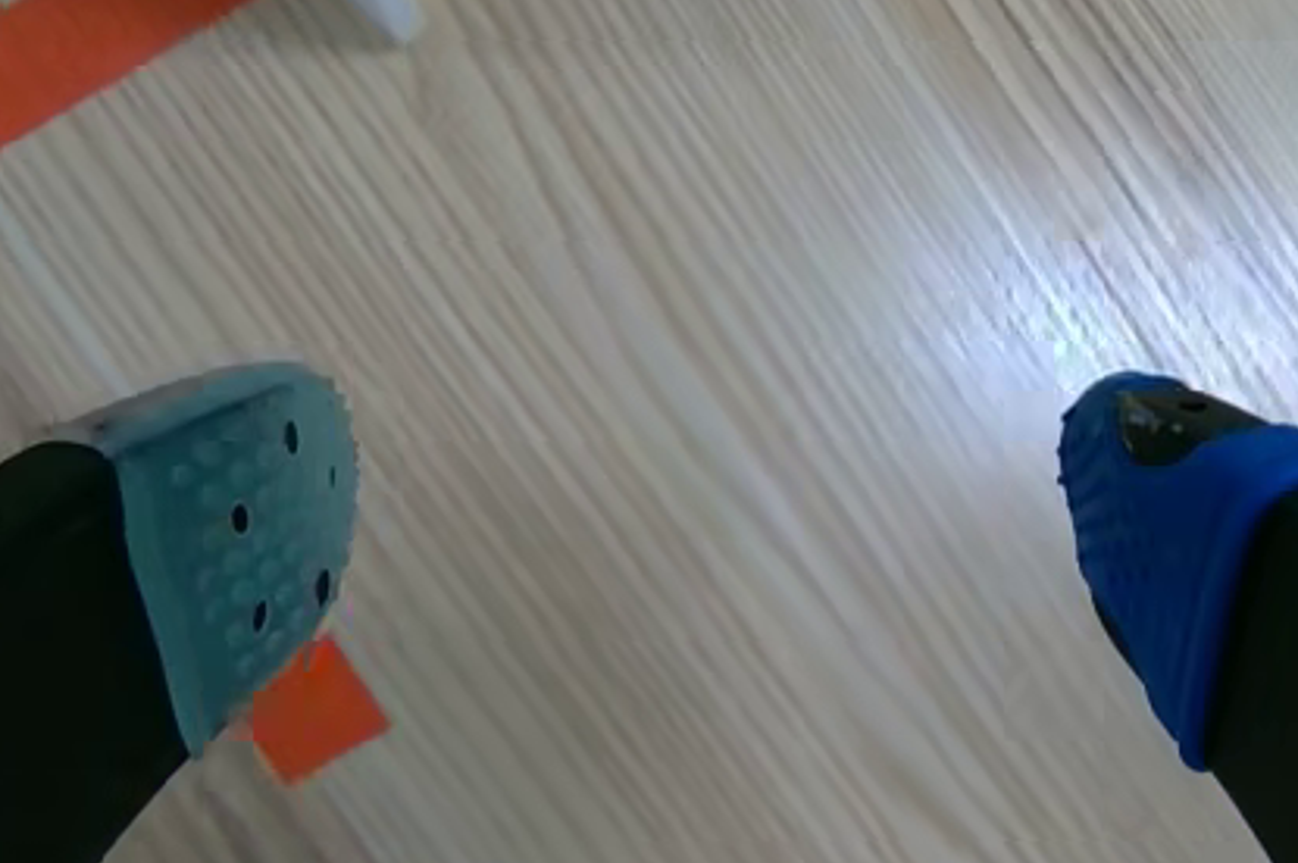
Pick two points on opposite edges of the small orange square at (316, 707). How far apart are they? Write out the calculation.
Physical size ≈ 2.0 cm
Edges: (257, 747), (358, 680)
Apparent size = √((358 − 257)² + (747 − 680)²) = 121 px
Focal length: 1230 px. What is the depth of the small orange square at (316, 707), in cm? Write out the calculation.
Depth = focal length × physical size / apparent size = 1230 × 2.0 / 121 = 20.3 cm
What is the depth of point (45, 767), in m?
0.09
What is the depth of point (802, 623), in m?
0.22
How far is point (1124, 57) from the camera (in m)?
0.23
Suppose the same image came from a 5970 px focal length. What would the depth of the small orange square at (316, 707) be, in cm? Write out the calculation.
Depth = focal length × physical size / apparent size = 5970 × 2.0 / 121 = 98.7 cm
